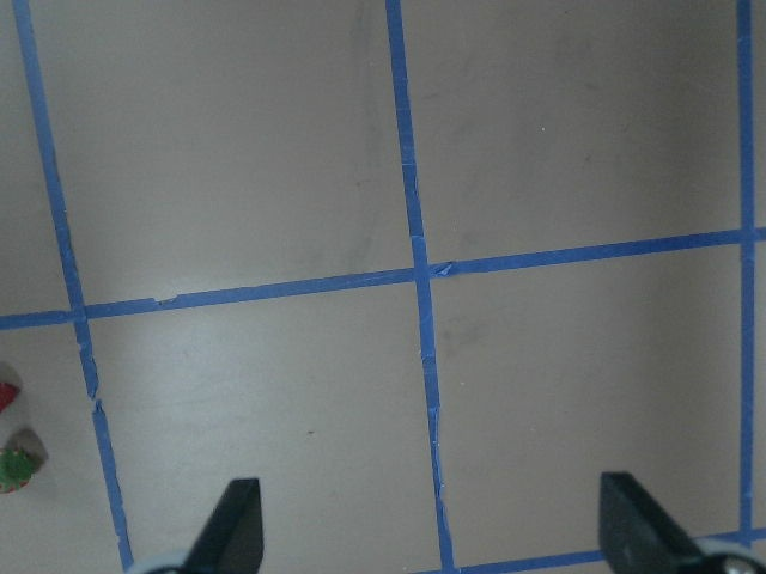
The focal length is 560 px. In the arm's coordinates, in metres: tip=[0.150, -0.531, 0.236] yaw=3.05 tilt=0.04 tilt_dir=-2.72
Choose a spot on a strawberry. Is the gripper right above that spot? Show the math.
Strawberry: pixel (8, 391)
Where the gripper would land: (394, 339)
Offset right in the picture ~ -0.275 m
Offset up in the picture ~ -0.028 m
Picture right, in the arm's axes = (cos(yaw), sin(yaw)) = (cos(3.05), sin(3.05)) = (-0.996, 0.091)
Picture up, in the arm's axes = (-sin(yaw), cos(yaw)) = (-0.091, -0.996)
Move = offset right * picture right + offset up * picture up = -0.275 * (-0.996, 0.091) + (-0.028) * (-0.091, -0.996) = (0.276, 0.003) m
Target = tip + move = (0.150, -0.531) + (0.276, 0.003) = (0.426, -0.528) m
Length of the move = sqrt(0.276**2 + 0.003**2) = 0.276 m
Lined up (within 0.02 m)? 0.276 >= 0.02, so no
